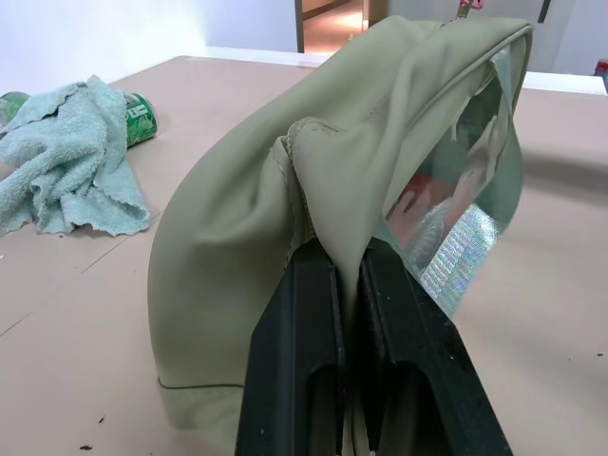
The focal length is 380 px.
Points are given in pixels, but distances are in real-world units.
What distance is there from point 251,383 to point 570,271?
0.904ft

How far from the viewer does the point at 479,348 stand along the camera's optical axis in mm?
211

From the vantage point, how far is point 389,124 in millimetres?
95

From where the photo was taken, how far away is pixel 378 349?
0.06 meters

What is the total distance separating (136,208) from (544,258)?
33.0 centimetres

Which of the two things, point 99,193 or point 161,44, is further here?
point 161,44

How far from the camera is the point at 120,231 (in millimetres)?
320

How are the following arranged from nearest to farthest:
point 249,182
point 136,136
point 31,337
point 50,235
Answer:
point 249,182 < point 31,337 < point 50,235 < point 136,136

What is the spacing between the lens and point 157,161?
43.1cm

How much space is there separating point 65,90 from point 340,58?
39.4cm

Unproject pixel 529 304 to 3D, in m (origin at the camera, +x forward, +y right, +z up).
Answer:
(0.234, 0.141, -0.048)

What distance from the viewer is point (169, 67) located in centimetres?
76.9

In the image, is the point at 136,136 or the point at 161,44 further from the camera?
the point at 161,44

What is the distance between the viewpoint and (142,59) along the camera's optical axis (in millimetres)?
746

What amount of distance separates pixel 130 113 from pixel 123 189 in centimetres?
12.7

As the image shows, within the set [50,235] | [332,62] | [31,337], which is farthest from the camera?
[50,235]

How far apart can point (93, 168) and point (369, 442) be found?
0.37 m

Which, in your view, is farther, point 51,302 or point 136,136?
point 136,136

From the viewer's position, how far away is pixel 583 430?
0.17 meters

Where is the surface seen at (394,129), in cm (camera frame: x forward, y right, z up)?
(9.4, 2.2, 2.5)

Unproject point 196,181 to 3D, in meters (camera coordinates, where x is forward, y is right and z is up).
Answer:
(0.102, -0.029, 0.013)

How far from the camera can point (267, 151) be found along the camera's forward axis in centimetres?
10.5

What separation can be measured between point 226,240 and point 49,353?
20.9cm
